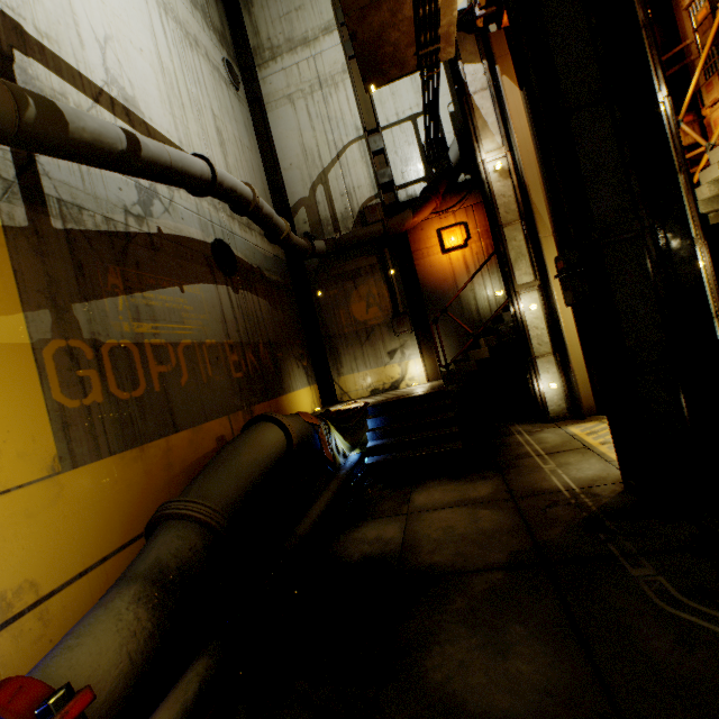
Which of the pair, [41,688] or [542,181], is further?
[542,181]

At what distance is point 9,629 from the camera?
305 cm

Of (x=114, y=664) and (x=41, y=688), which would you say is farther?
(x=114, y=664)

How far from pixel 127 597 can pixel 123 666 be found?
496mm

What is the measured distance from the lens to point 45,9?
491 cm

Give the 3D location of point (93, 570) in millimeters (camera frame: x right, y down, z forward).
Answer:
(-2810, 2228, 3803)

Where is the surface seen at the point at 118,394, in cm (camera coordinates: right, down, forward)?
(-307, 45, 458)

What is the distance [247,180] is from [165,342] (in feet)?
21.7

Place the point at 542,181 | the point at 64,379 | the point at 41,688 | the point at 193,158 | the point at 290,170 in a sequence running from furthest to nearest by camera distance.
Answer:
the point at 290,170 → the point at 542,181 → the point at 193,158 → the point at 64,379 → the point at 41,688

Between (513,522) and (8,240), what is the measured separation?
6.44m

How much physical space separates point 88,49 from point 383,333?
852 centimetres

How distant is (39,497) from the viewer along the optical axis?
3.49 metres

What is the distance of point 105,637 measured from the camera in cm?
270

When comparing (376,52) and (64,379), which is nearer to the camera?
(64,379)

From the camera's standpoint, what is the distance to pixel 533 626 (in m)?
2.82

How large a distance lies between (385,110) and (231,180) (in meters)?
7.01

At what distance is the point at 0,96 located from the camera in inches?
111

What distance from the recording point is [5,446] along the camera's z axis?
3.32 meters

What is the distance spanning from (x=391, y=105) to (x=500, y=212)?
18.8ft

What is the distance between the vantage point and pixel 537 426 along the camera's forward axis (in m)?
7.94

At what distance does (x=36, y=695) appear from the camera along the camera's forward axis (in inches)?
87.1

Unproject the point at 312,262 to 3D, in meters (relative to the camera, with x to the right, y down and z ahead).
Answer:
(-1.51, -3.15, 11.64)

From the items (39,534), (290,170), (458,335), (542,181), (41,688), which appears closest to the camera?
(41,688)
